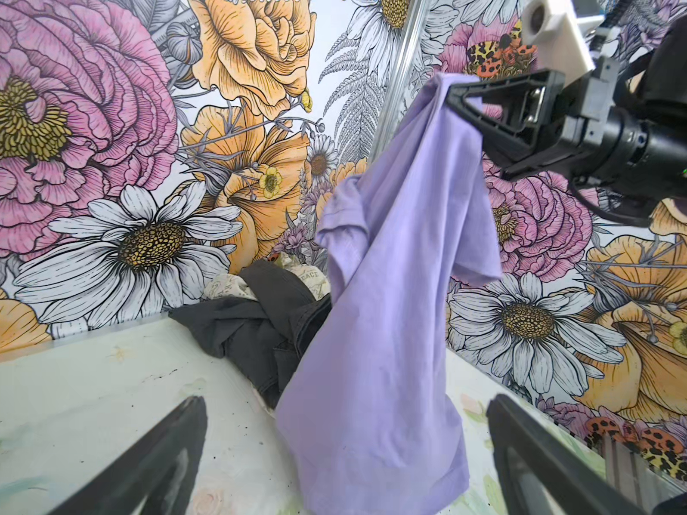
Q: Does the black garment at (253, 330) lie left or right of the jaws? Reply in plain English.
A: Left, that's it.
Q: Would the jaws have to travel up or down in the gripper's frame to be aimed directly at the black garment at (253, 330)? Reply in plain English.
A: It's down.
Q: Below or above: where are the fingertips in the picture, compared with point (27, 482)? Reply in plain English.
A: The fingertips appear above point (27, 482) in the picture.
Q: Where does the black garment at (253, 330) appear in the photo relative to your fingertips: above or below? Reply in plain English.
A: In the photo, the black garment at (253, 330) is above the fingertips.
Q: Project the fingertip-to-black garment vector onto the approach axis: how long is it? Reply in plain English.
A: The black garment is 0.319 meters ahead.
